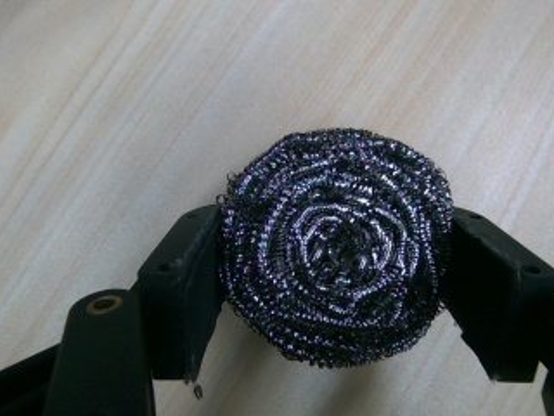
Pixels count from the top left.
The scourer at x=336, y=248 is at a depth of 3.2 in.
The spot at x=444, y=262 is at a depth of 3.3 in.
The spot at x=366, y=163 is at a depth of 3.3 in.
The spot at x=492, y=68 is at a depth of 5.0 in.
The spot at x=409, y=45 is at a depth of 5.1 in.
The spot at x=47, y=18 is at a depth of 5.1 in.
